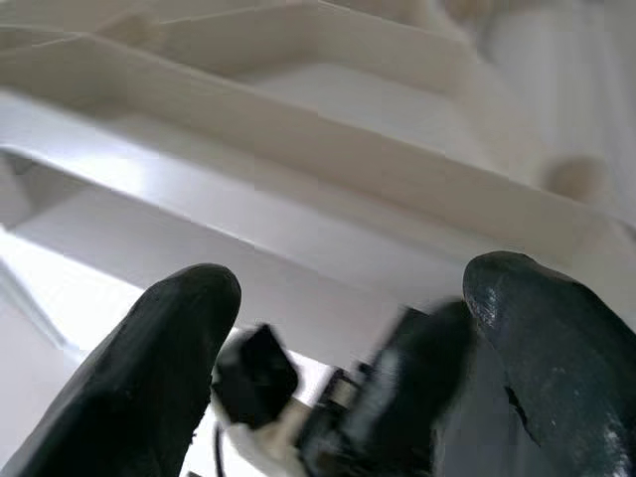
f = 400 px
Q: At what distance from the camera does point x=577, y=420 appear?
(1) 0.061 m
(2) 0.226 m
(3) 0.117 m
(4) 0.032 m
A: 1
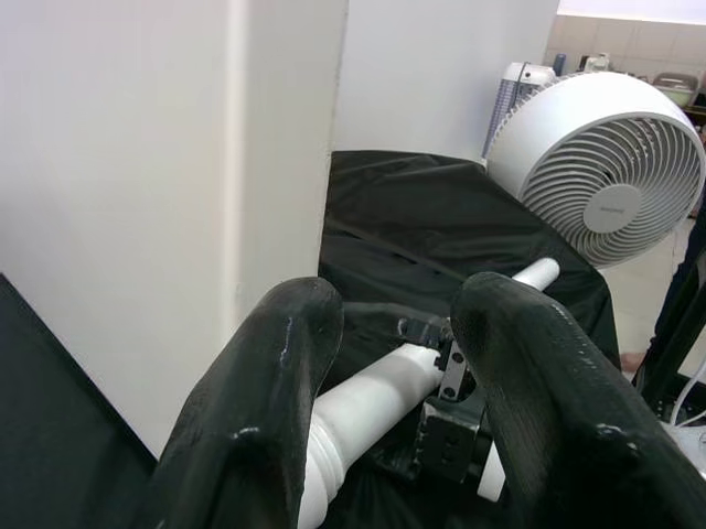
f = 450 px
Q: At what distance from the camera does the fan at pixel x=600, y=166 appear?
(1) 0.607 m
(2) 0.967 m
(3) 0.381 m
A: 1
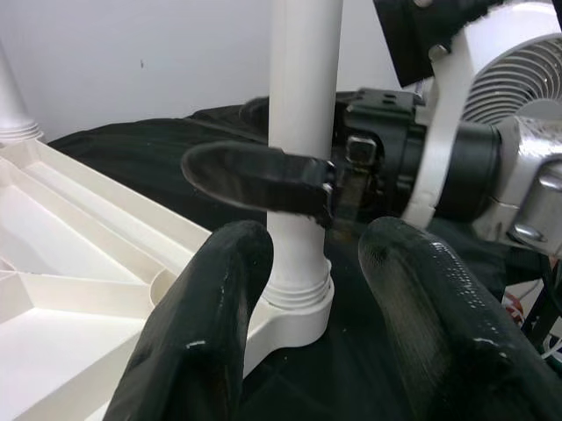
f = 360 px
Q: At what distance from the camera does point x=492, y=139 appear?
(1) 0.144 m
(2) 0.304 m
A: 1
